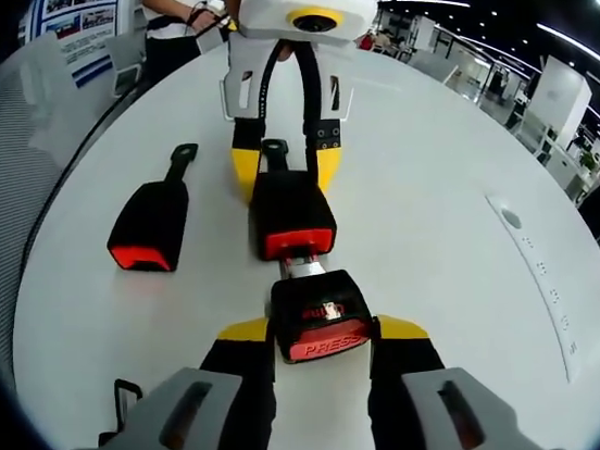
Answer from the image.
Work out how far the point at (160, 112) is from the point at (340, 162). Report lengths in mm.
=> ~308 mm
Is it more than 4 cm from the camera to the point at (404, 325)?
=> Yep
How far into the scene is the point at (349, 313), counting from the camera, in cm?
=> That's 10.7 cm.
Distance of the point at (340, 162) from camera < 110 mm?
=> Nope
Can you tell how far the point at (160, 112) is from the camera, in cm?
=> Approximately 29.8 cm.
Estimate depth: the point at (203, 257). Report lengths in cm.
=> Estimated at 15.0 cm.
